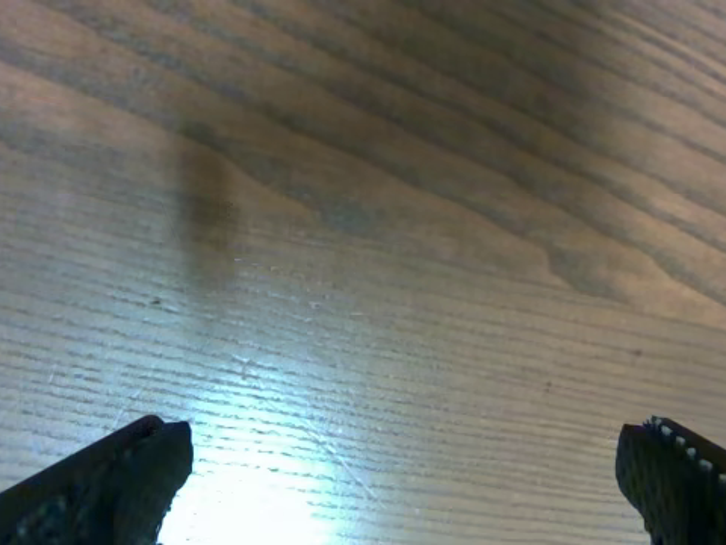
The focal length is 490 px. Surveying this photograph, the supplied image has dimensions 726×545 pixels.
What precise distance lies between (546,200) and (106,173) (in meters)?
0.13

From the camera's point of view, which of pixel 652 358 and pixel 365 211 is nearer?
pixel 365 211

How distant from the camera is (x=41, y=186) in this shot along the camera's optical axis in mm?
140

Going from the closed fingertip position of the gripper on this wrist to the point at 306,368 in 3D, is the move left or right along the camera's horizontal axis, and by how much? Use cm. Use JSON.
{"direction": "left", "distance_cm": 2.5}

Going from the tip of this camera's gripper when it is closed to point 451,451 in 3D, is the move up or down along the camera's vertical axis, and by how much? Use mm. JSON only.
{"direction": "down", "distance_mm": 30}

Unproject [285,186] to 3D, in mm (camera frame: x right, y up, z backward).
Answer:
(-23, 25, -149)

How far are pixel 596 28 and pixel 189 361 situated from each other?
16.8 cm

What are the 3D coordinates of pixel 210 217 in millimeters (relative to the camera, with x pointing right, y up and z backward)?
(-44, 16, -147)

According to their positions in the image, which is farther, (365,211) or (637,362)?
(637,362)

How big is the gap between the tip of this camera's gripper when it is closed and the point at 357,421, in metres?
0.07

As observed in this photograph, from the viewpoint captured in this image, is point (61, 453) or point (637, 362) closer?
point (61, 453)

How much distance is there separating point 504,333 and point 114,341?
0.402 ft

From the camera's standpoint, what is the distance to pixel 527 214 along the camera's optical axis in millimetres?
162

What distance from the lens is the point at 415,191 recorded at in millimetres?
155

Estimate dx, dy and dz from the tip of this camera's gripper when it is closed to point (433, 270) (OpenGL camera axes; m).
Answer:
(0.015, 0.035, -0.065)

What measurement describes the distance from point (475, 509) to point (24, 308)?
158 mm

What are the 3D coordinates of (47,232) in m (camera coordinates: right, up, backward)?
(-0.086, 0.011, -0.141)

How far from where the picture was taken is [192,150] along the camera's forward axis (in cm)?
14.4

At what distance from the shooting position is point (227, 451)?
15.9 centimetres

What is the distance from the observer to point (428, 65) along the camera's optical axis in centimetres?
15.0

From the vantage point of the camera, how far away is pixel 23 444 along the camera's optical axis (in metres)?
0.15

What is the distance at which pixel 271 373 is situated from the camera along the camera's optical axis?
15.7 centimetres

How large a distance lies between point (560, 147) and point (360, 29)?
0.245 ft

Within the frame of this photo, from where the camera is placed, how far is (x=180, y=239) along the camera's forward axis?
0.15 metres

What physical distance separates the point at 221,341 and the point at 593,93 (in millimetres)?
145
